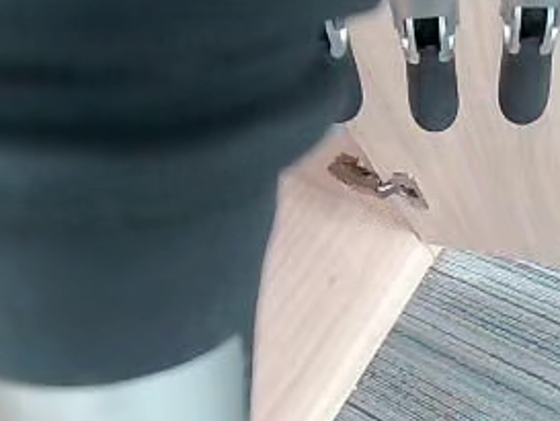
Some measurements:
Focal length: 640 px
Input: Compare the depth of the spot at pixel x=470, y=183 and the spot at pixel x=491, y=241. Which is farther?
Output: The spot at pixel x=491, y=241 is deeper.
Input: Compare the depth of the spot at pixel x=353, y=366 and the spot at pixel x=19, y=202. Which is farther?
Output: The spot at pixel x=353, y=366 is deeper.
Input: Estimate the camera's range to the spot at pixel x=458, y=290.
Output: I'd estimate 0.653 m.
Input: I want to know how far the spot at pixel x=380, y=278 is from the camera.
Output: Somewhere near 0.660 m.
